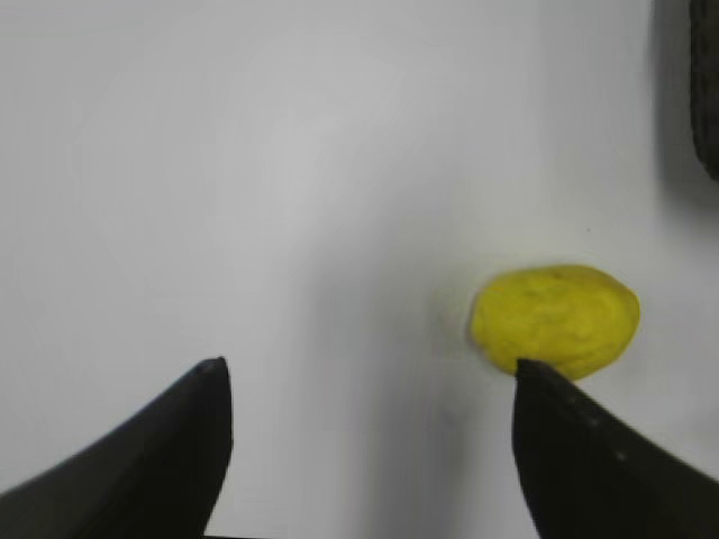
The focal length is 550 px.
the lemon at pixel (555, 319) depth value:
27.5 cm.
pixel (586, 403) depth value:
9.7 cm.
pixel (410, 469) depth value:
34.5 cm.
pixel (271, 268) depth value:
33.8 cm.
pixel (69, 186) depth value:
34.0 cm.
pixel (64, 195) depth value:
34.1 cm.
